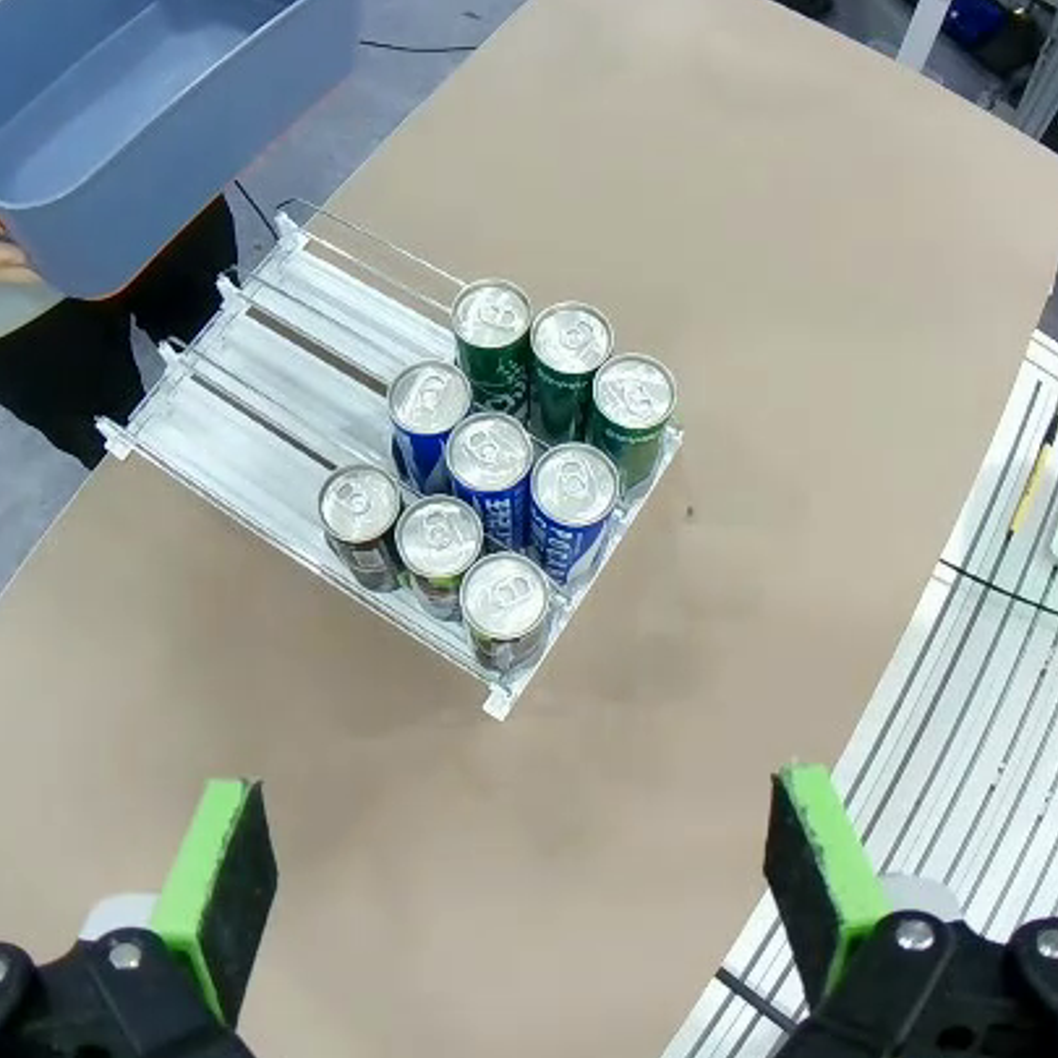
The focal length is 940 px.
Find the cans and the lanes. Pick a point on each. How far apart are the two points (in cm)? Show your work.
Cans: at (505, 479), depth ≈ 54.7 cm
Lanes: at (246, 364), depth ≈ 72.7 cm
Gap across the image ≈ 23.1 cm
Depth gap = 72.7 - 54.7 = 18.0 cm
Straight-line distance = √(gap across the image² + depth gap²) = √(23.1² + 18.0²) = 29.3 cm
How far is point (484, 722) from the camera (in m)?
0.64
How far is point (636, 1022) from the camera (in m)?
0.56
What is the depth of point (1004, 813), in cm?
73.4
